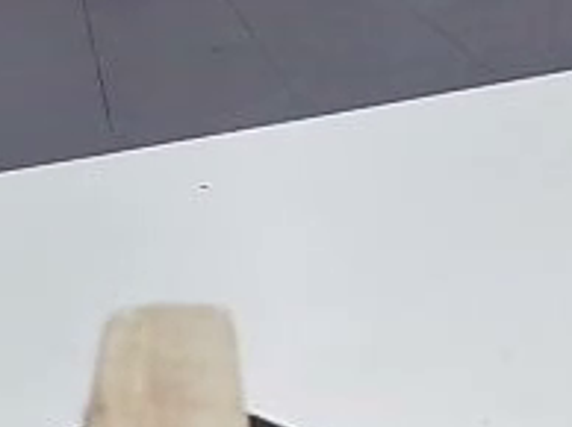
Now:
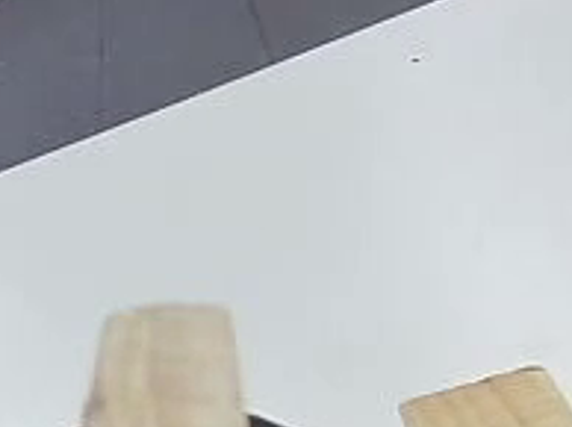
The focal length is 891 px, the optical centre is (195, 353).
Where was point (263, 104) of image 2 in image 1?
[54, 200]
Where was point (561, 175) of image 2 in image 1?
[304, 328]
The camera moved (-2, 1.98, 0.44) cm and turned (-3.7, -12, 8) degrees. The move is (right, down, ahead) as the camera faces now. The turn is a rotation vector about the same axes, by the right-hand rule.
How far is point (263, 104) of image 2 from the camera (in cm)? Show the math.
Same point in image 1: (54, 200)
Lens distortion: small
Without the rotation = (54, 200) rotated by (3.7, 12, -8) degrees = (217, 151)
Shift in y = 151 - 104 = 47 px
Pixels from centre = 151 - 353 = -202 px
Depth = (focal length * move down - pixels from centre * move ahead) / shift = (891 * 1.98 - (-202) * 0.44) / 47 = (1764.18 - (-88.88)) / 47 = 1853.06 / 47 = 39.4 cm
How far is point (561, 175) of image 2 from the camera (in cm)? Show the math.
Same point in image 1: (304, 328)
Lens distortion: small
Without the rotation = (304, 328) rotated by (3.7, 12, -8) degrees = (493, 238)
Shift in x = 493 - 561 = -68 px
Pixels from centre = 493 - 195 = 298 px
Depth = (focal length * move right - pixels from centre * move ahead) / shift = (891 * (-2) - 298 * 0.44) / (-68) = (-1782 - 131.12) / (-68) = -1913.12 / (-68) = 28.1 cm
